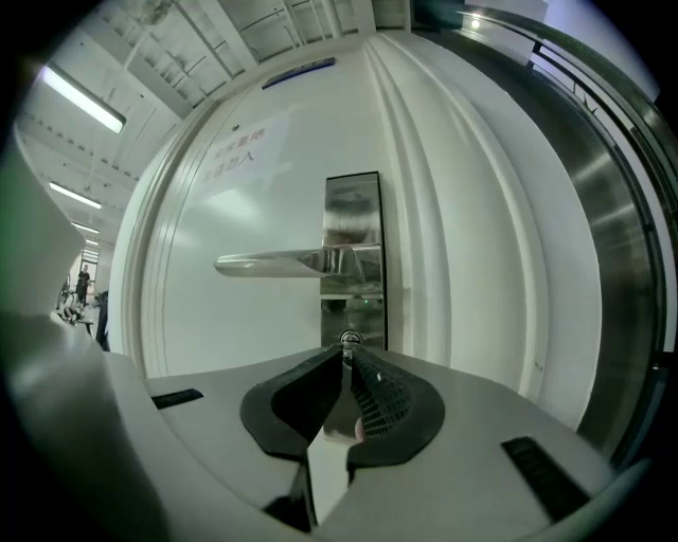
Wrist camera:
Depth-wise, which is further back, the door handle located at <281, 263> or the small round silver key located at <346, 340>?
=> the small round silver key
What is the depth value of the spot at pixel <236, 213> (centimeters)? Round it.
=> approximately 24 cm
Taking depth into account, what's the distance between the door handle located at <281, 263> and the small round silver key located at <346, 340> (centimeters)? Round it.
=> approximately 9 cm
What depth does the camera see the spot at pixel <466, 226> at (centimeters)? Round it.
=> approximately 11 cm
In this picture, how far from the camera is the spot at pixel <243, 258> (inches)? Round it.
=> approximately 5 in
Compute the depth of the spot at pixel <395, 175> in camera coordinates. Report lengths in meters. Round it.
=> approximately 0.18 m
